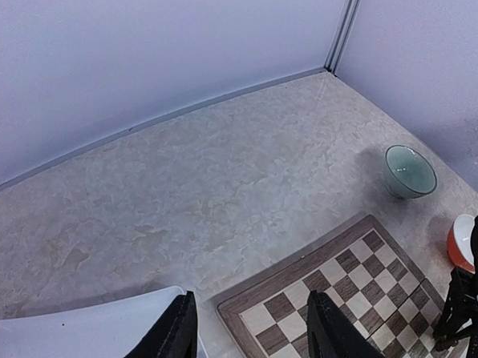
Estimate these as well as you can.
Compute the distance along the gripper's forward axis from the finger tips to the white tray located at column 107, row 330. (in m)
0.100 metres.
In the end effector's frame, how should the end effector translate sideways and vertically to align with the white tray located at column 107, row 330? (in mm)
Left: 174 millimetres, down: 216 millimetres.
